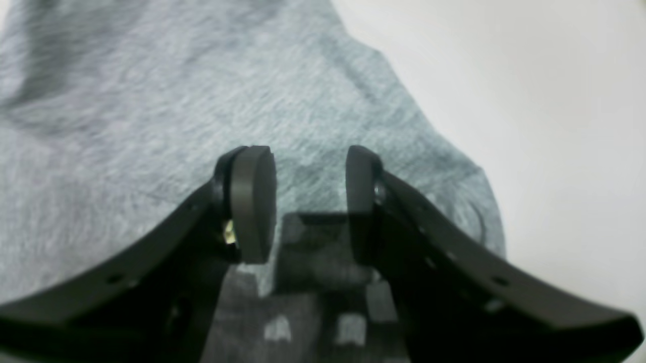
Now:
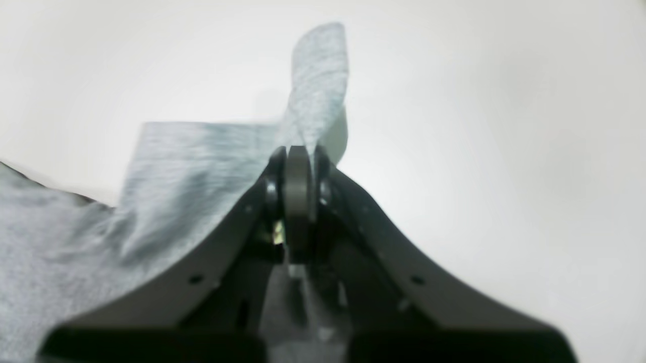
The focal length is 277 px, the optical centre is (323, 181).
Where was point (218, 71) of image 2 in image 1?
out of view
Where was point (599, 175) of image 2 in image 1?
out of view
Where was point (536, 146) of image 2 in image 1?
out of view
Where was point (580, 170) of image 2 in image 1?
out of view
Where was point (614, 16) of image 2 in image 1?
out of view
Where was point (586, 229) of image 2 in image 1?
[583, 25]
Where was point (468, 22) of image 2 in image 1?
out of view
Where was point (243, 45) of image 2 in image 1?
out of view
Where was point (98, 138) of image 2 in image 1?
out of view
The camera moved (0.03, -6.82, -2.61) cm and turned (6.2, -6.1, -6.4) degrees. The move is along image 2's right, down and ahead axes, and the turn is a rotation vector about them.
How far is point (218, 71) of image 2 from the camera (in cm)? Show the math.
Match in image 1: out of view, so can't triangulate
Depth by eye ≈ 17.1 cm
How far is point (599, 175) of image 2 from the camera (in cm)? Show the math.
Match in image 1: out of view, so can't triangulate
Depth by eye ≈ 14.4 cm
